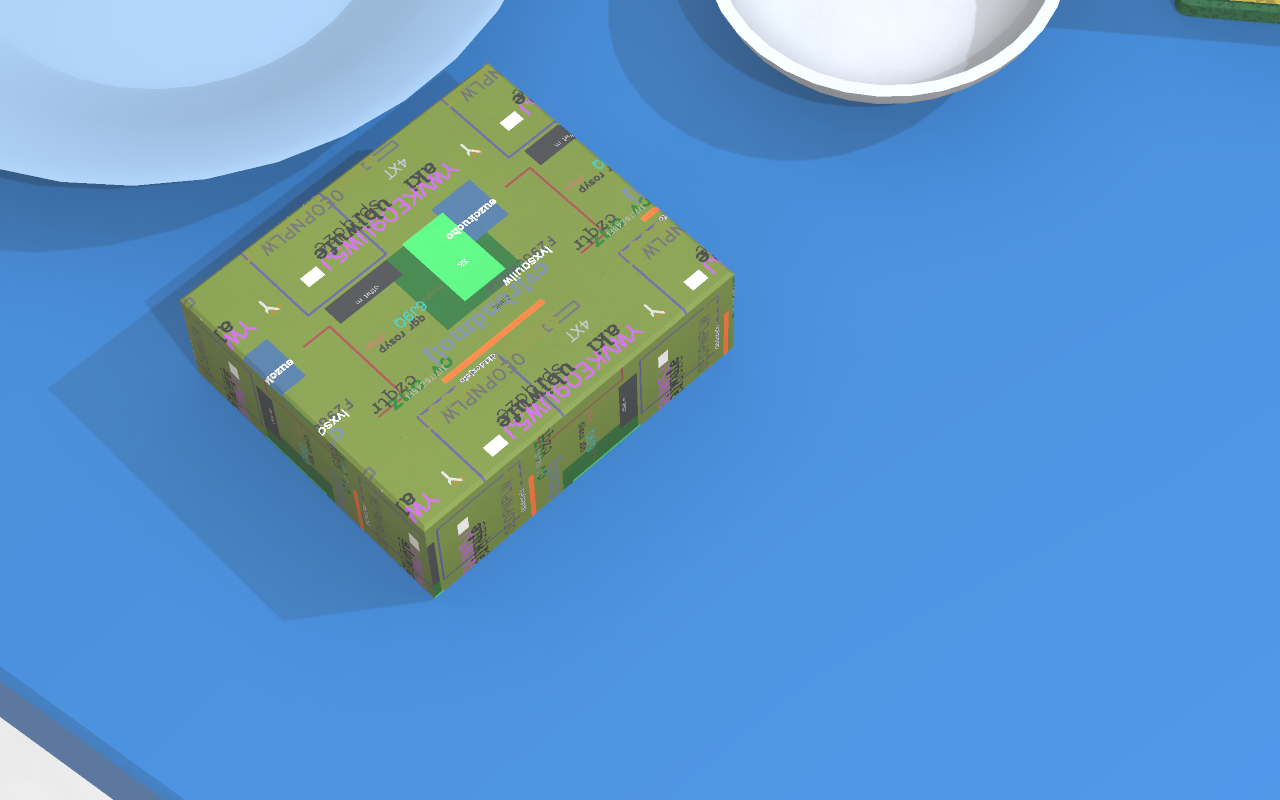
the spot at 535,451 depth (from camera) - 24.8 inches
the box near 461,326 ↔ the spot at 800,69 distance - 3.9 inches
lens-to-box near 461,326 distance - 25.1 inches
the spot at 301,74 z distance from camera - 27.4 inches
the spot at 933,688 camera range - 24.8 inches
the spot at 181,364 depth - 26.4 inches
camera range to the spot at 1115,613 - 25.1 inches
